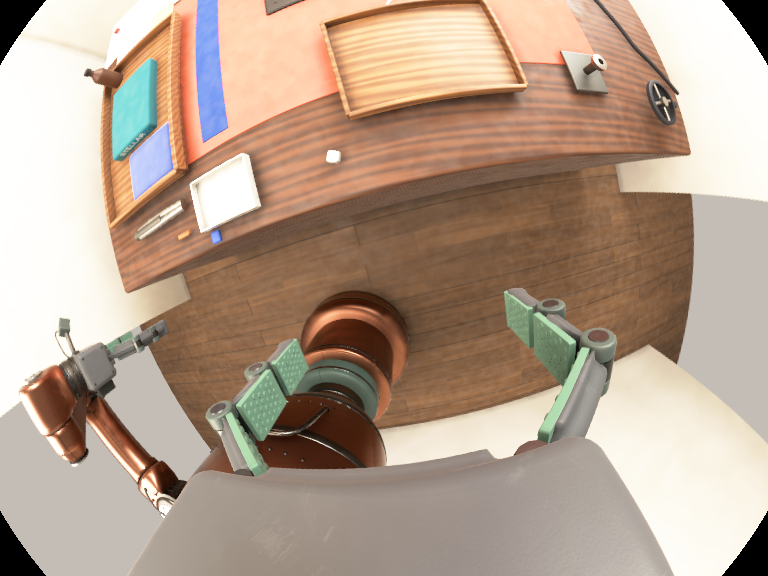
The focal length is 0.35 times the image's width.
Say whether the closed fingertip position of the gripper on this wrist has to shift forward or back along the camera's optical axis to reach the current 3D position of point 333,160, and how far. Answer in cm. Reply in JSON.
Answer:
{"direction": "forward", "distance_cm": 28.0}

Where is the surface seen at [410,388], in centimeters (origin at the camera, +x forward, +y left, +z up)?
(143.0, -14.9, -56.6)

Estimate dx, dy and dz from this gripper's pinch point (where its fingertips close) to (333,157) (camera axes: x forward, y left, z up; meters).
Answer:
(0.278, 0.103, 0.269)

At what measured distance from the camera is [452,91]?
14.84 inches

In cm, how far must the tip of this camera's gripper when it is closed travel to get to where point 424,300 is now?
113.1

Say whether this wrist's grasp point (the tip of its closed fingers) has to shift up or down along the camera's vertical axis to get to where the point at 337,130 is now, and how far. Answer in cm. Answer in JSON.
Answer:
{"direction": "up", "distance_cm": 33.3}

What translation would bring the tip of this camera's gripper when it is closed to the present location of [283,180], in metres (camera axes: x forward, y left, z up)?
(0.314, 0.212, 0.245)

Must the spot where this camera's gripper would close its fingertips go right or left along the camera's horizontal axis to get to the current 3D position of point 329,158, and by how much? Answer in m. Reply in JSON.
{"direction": "left", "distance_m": 0.111}

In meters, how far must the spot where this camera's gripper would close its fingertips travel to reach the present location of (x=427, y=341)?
1.218

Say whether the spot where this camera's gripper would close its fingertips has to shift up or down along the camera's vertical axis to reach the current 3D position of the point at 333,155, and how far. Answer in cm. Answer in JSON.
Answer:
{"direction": "up", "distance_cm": 27.2}

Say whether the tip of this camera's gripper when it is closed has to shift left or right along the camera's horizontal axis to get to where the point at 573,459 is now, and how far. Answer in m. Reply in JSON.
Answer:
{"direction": "right", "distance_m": 0.020}

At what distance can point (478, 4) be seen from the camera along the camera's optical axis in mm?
318

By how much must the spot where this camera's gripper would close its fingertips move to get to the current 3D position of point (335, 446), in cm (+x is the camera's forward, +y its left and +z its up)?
(27.2, 10.2, -27.1)

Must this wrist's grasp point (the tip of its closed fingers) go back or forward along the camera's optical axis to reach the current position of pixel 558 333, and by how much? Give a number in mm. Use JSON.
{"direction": "back", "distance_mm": 74}

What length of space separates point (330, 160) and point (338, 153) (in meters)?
0.020

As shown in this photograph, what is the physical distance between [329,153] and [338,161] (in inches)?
0.91

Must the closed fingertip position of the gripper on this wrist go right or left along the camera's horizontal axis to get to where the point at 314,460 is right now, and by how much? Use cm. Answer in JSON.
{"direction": "left", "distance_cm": 13.1}

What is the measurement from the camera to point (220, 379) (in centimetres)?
153.9

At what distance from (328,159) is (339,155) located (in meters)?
0.022

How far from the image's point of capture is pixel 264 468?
71 mm
